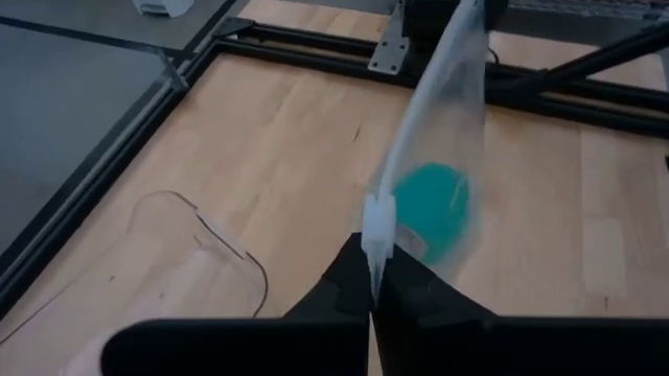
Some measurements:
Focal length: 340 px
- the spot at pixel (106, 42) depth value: 193 centimeters
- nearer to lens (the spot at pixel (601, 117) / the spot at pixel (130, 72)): the spot at pixel (601, 117)
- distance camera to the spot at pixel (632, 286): 36 centimeters
